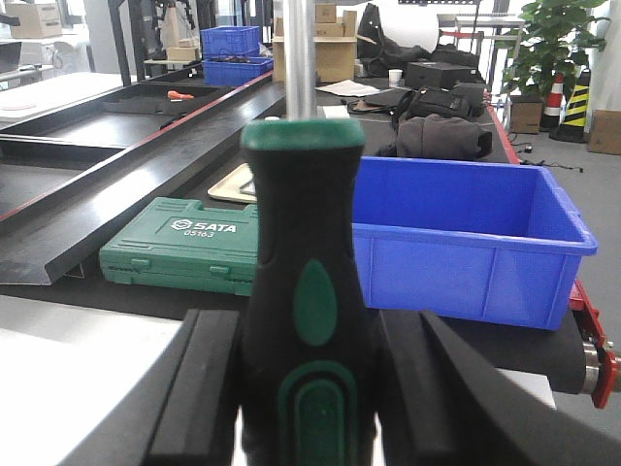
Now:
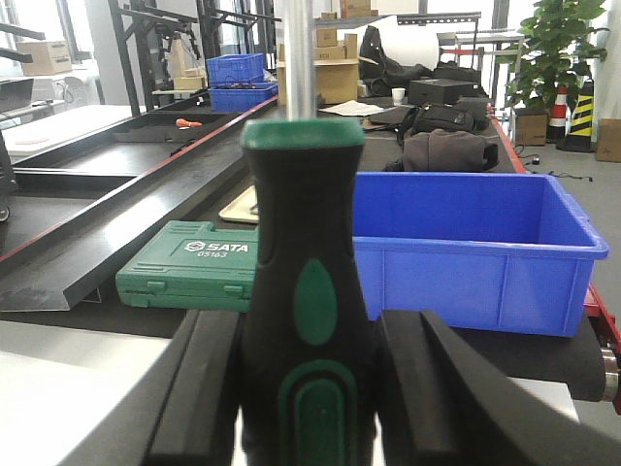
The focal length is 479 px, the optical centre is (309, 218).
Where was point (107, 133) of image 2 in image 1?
[96, 102]
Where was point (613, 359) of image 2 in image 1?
[594, 353]
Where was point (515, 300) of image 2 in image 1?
[501, 292]
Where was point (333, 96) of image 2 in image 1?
[329, 75]
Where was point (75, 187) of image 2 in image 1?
[61, 157]
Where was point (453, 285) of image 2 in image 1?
[440, 275]
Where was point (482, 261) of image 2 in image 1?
[471, 252]
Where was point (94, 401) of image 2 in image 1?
[74, 378]
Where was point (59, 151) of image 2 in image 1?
[46, 119]
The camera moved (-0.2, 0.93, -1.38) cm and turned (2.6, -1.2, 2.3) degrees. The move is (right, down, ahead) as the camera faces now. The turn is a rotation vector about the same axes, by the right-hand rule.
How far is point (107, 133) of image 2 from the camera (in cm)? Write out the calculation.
Match in image 1: (96, 102)
Lens distortion: small
Without the rotation = (96, 102) rotated by (-2.6, 1.2, -2.3) degrees = (106, 134)
Disparity in x = 106 - 107 = -1 px, too small to triangulate
Depth ≈ 273.6 cm
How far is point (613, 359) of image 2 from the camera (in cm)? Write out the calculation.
Match in image 1: (594, 353)
Lens distortion: small
Without the rotation = (594, 353) rotated by (-2.6, 1.2, -2.3) degrees = (618, 367)
Disparity in y = 367 - 359 = 8 px, too small to triangulate
Depth ≈ 76.6 cm
